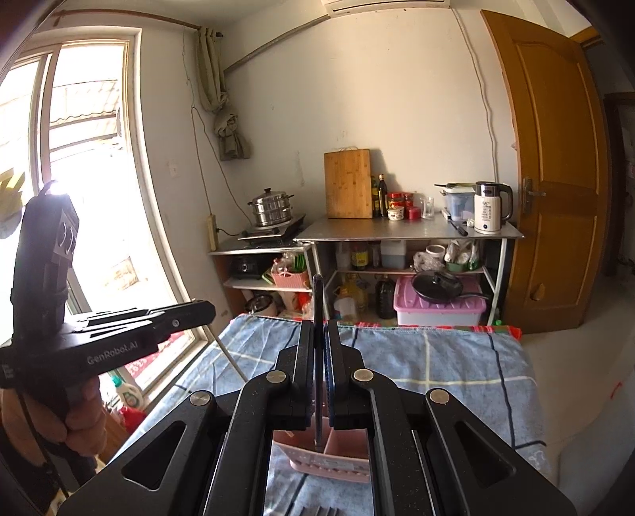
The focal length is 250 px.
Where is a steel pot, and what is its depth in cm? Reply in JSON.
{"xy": [272, 206], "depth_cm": 142.9}
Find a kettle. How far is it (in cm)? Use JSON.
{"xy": [488, 214], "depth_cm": 89.7}
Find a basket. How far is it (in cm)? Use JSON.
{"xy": [287, 280], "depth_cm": 142.1}
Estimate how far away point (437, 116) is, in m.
1.139
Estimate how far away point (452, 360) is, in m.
0.423
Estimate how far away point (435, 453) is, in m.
0.044
